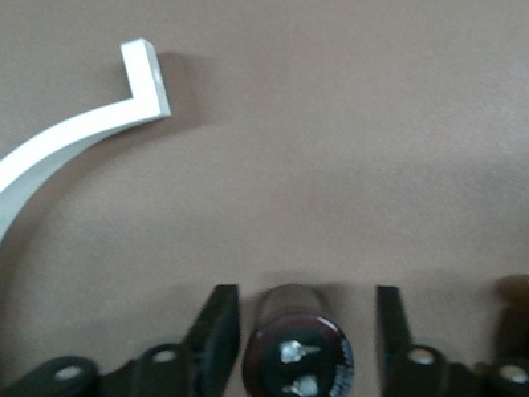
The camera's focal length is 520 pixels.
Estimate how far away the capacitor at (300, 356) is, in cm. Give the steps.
Real span ≈ 2.9 cm
Opposite edges: (249, 340), (353, 373)
Span in pixels = sqrt((353 - 249)^2 + (373 - 340)^2) = 109 px
Depth = focal length * real span / span in pixels = 520 * 2.9 / 109 = 13.8 cm
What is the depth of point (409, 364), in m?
0.114
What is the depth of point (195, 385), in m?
0.116
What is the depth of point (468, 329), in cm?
18.5
